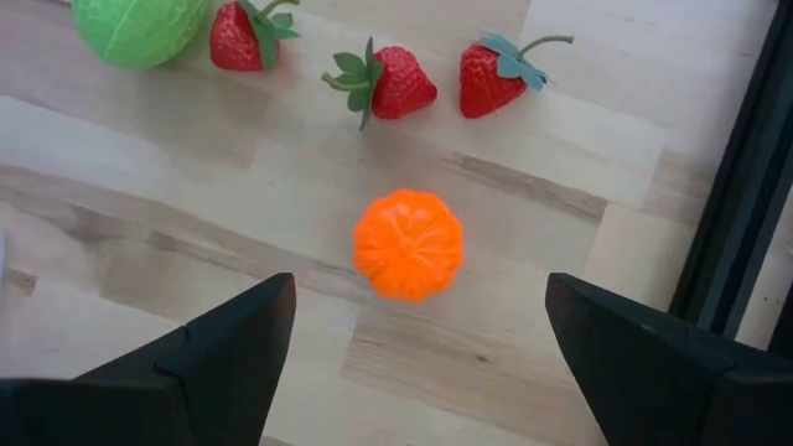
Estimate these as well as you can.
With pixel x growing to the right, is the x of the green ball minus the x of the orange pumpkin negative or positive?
Negative
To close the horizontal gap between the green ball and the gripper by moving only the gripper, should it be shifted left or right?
Left
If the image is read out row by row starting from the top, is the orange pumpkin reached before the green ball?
No
